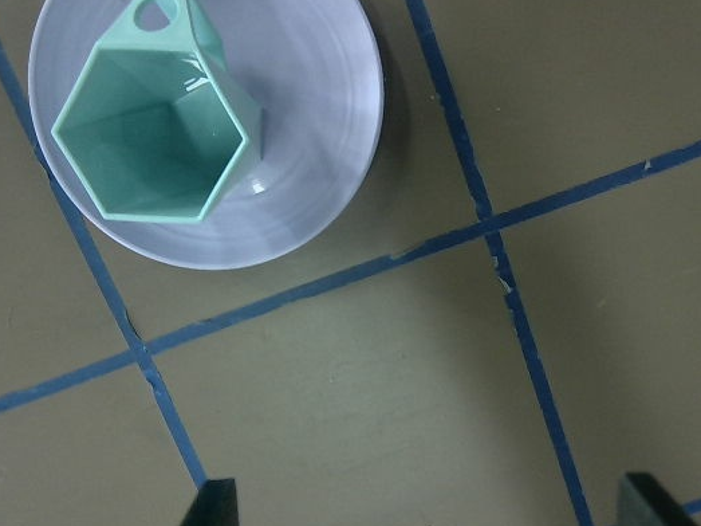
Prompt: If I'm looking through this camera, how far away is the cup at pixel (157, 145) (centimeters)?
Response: About 36.3 cm

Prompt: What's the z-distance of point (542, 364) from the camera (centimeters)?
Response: About 40.6 cm

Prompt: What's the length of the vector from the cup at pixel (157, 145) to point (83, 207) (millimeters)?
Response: About 58 mm

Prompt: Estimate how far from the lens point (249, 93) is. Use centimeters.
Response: About 37.6 cm

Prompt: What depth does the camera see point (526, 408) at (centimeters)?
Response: About 41.4 cm

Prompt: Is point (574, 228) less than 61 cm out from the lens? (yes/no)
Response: Yes

